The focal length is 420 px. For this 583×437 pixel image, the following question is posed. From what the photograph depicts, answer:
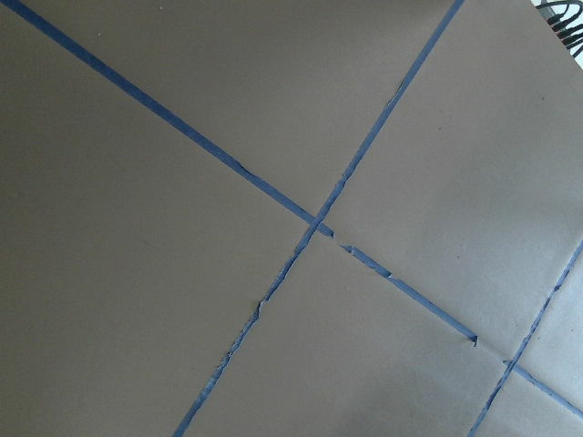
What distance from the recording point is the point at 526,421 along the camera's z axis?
2.151 feet

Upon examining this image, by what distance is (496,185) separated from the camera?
0.567 meters

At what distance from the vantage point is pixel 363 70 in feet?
1.552

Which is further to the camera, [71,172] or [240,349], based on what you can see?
[240,349]

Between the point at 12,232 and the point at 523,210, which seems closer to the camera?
the point at 12,232

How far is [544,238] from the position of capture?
613 mm

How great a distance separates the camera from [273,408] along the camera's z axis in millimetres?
492

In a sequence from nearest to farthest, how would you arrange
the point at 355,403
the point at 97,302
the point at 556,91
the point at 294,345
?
the point at 97,302 → the point at 294,345 → the point at 355,403 → the point at 556,91

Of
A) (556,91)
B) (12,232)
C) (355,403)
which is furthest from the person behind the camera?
(556,91)

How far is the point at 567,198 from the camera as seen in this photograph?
61.8 cm

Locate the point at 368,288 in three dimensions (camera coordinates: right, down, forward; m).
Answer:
(0.093, 0.082, 0.516)

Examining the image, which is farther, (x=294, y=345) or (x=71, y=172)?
(x=294, y=345)

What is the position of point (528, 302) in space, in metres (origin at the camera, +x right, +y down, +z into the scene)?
(0.347, 0.120, 0.620)

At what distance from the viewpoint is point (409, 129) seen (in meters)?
0.506

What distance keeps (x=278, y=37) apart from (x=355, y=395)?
42.9cm

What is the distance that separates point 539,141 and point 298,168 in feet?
1.180

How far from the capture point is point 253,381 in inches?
18.82

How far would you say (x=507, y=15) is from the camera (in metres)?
0.532

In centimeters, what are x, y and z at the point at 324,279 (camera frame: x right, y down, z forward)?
(3.8, 6.8, 49.3)

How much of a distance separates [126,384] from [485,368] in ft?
1.579

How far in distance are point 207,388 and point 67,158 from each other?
10.75 inches

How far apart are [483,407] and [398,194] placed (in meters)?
0.355

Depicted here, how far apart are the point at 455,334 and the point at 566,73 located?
0.391 m
